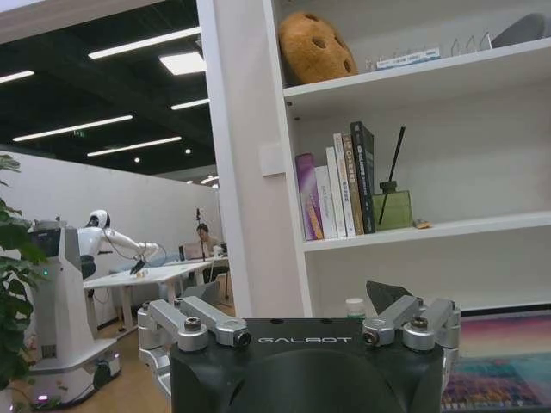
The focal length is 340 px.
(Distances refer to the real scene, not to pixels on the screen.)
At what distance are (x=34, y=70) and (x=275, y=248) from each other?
17.457 ft

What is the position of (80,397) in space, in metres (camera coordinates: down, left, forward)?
(1.359, 1.422, 2.432)

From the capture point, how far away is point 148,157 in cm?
668.9

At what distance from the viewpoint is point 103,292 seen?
4.39m

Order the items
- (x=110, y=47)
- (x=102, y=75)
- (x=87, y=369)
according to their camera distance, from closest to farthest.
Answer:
(x=87, y=369)
(x=110, y=47)
(x=102, y=75)

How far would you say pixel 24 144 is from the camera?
19.622 feet

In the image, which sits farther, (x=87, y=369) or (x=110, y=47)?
(x=110, y=47)

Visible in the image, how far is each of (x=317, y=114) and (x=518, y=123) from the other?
52.7 cm

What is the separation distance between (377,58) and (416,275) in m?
0.62

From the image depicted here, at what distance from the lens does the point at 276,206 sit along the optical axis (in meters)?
1.01

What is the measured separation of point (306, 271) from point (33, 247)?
217.1cm

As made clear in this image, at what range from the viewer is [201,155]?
627.9cm

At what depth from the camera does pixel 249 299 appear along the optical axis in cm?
102.3

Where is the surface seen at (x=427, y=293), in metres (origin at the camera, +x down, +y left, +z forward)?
(0.229, -0.415, 0.925)

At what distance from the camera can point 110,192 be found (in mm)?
4873

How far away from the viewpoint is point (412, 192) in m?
0.93

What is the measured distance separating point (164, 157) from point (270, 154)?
607.4 cm

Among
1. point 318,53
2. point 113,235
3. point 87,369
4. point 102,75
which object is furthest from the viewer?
point 102,75

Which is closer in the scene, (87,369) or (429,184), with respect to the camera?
(429,184)

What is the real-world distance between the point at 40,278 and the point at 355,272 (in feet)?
7.31

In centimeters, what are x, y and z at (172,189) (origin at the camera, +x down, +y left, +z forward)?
(-40.2, 197.8, 643.3)

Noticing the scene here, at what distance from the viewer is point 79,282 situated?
261.2 cm

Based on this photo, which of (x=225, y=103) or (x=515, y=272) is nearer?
(x=515, y=272)
